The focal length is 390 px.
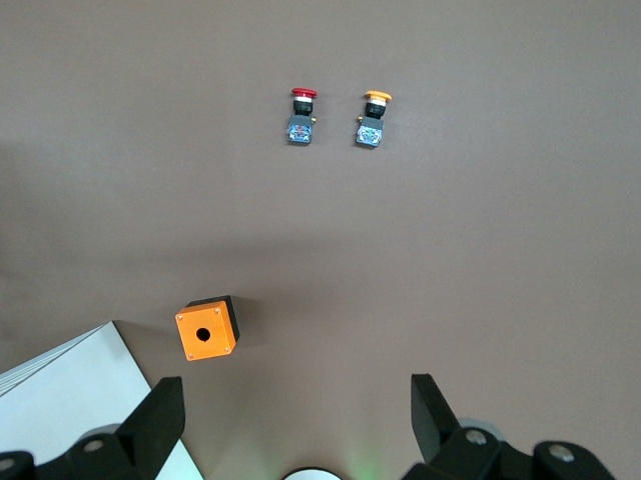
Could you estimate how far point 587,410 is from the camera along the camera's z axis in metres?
0.674

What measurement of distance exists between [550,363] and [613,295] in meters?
0.153

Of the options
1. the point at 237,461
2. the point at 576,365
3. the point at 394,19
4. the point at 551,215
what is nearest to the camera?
the point at 394,19

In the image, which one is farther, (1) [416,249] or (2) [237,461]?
(2) [237,461]

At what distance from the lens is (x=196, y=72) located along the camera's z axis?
58.7 centimetres

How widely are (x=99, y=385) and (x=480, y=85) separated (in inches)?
28.40

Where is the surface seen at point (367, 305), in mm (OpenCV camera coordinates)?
(74, 107, 647)

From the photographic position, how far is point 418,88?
0.586 m

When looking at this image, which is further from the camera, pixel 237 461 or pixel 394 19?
pixel 237 461

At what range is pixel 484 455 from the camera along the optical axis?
9.7 centimetres

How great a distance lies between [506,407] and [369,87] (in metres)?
0.591

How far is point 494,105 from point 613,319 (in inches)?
16.21

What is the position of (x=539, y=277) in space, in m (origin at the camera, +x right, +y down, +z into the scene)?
(0.356, 0.059, 0.634)

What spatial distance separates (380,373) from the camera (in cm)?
66.8

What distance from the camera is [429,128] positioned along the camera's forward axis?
59.6cm

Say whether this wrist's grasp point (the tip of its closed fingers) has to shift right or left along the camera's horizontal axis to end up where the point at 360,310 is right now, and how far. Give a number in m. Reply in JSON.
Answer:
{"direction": "right", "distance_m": 0.073}

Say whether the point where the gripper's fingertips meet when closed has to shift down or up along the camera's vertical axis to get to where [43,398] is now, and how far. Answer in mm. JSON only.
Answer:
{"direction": "down", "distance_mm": 131}

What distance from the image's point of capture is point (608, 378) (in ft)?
2.176

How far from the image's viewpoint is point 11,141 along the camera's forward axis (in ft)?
1.998

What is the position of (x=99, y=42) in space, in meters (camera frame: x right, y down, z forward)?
(-0.339, -0.303, 0.582)

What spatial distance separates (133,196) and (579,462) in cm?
65.6

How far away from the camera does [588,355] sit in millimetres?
656

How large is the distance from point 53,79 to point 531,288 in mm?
830

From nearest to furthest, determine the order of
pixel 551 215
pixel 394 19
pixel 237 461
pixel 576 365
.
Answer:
pixel 394 19
pixel 551 215
pixel 576 365
pixel 237 461

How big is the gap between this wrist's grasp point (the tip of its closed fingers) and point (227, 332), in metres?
0.466

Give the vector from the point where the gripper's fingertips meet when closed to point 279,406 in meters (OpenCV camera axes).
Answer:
(-0.065, 0.232, 0.519)

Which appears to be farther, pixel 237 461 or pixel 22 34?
pixel 237 461
